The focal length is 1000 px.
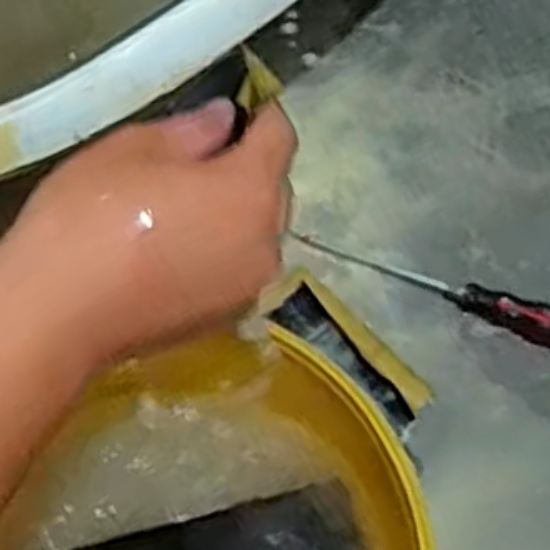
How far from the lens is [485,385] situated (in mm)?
717

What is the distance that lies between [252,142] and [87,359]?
104mm

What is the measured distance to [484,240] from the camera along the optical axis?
29.59 inches

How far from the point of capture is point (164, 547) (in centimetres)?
52.3

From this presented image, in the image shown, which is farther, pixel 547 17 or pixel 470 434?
pixel 547 17

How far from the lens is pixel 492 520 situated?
697 mm

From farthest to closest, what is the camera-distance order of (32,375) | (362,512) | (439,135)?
(439,135) > (362,512) > (32,375)

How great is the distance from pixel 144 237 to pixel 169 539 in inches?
9.06

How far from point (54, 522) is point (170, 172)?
0.286 meters

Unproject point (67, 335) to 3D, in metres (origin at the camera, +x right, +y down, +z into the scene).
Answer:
(-0.072, 0.021, 0.348)

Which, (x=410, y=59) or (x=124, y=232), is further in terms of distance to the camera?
(x=410, y=59)

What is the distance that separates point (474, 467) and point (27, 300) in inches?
17.35

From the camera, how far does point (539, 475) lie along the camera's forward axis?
2.307ft

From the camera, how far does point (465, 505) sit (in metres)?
0.697

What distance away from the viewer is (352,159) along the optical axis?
2.575 feet

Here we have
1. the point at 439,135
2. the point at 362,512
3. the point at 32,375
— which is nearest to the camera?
the point at 32,375

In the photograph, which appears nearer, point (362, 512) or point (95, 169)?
point (95, 169)

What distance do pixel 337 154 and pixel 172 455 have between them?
29.8 centimetres

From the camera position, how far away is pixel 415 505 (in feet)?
1.454

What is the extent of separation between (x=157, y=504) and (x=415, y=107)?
394 mm

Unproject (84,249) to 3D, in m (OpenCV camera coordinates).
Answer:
(-0.067, -0.009, 0.352)

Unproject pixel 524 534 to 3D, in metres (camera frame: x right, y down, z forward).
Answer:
(0.173, 0.180, 0.695)

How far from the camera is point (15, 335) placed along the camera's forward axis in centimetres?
34.4
